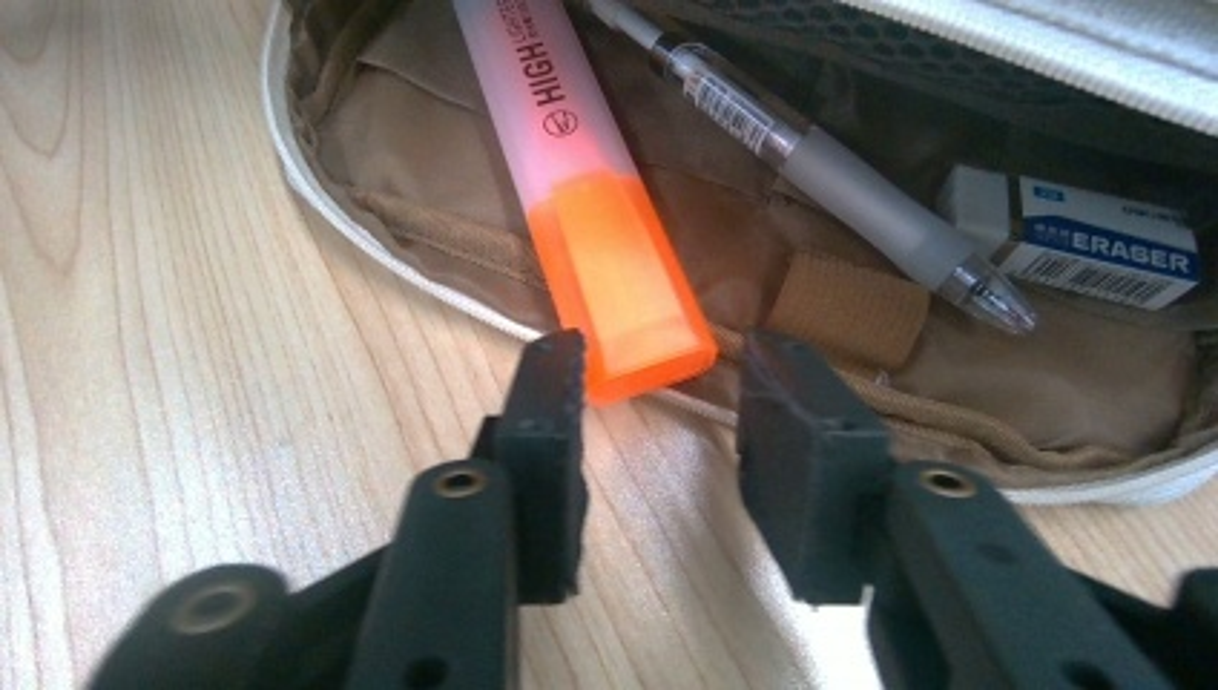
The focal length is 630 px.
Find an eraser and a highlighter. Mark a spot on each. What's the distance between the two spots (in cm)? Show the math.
Eraser: pixel (1090, 240), depth ≈ 11.6 cm
Highlighter: pixel (598, 217), depth ≈ 12.3 cm
Gap in the image plane ≈ 9.2 cm
Depth gap = 12.3 − 11.6 = 0.7 cm
Total distance = √(gap in the image plane² + depth gap²) = √(9.2² + 0.7²) = 9.2 cm
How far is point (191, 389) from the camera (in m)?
0.132
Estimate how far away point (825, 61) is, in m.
0.146
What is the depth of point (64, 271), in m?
0.146
